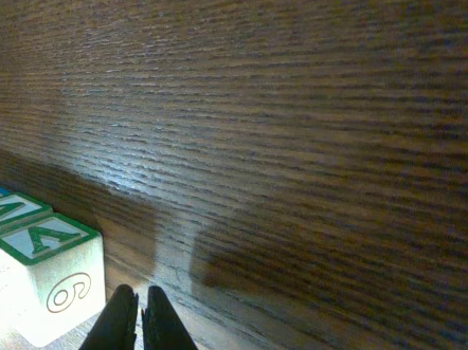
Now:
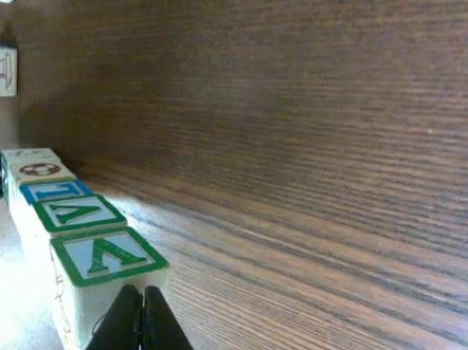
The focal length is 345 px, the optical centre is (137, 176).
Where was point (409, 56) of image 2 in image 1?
[134, 35]
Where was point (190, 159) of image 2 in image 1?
[18, 157]
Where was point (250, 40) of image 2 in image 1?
[32, 29]
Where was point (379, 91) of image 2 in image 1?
[121, 76]
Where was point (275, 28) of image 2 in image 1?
[45, 13]
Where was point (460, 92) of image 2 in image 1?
[174, 73]
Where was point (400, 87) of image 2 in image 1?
[134, 70]
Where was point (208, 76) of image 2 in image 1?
[13, 70]
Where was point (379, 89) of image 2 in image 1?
[121, 73]
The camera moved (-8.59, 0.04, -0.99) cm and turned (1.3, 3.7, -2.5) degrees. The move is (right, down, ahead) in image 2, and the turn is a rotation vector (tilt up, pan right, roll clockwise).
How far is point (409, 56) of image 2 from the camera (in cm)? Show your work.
In image 1: (134, 35)
Lens distortion: small
With the camera's turn undone = (134, 35) rotated by (-1.3, -3.7, 2.5) degrees = (118, 43)
Parallax in x = 118 - 409 = -291 px
Pixels from centre = 118 - 137 = -19 px
Depth = (focal length * move right - pixels from centre * move ahead) / parallax = (345 * (-8.59) - (-19) * (-0.99)) / (-291) = (-2963.55 - 18.81) / (-291) = -2982.36 / (-291) = 10.2 cm
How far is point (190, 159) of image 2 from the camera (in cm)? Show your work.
In image 1: (18, 157)
Lens distortion: small
With the camera's turn undone = (18, 157) rotated by (-1.3, -3.7, 2.5) degrees = (-7, 159)
Parallax in x = -7 - 190 = -197 px
Pixels from centre = -7 - 137 = -144 px
Depth = (focal length * move right - pixels from centre * move ahead) / parallax = (345 * (-8.59) - (-144) * (-0.99)) / (-197) = (-2963.55 - 142.56) / (-197) = -3106.11 / (-197) = 15.8 cm
